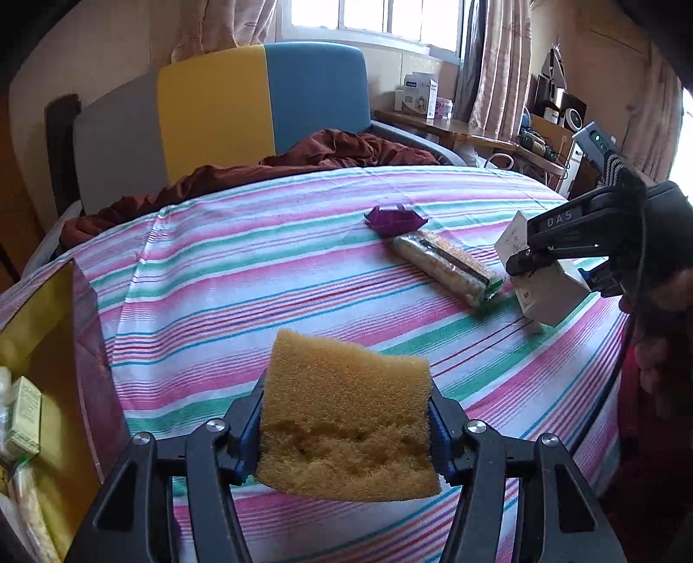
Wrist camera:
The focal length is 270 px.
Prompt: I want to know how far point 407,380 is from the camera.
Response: 9.8 centimeters or so.

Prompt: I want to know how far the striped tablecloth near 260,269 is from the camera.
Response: 23.2 centimeters or so.

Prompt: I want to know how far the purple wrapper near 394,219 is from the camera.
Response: 25.4 centimeters or so.

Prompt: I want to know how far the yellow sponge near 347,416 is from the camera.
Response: 8.9 centimeters or so.

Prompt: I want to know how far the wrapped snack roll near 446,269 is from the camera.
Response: 22.1 centimeters or so.

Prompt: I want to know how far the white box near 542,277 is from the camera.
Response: 17.2 centimeters or so.

